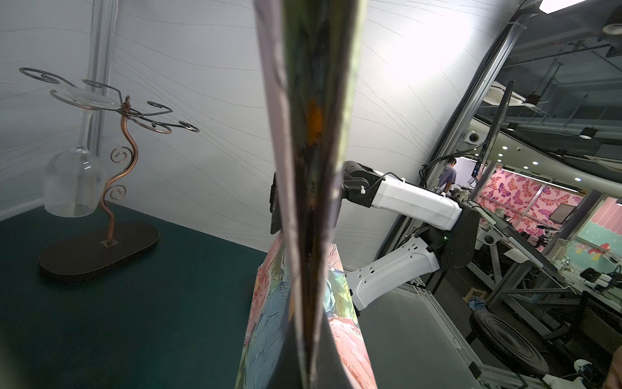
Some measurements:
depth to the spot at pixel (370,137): 69.4 centimeters
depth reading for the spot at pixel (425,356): 60.8 centimeters
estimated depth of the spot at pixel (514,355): 100.0 centimeters
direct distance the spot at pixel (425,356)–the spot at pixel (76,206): 85.2 centimeters
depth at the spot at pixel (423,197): 41.8 centimeters
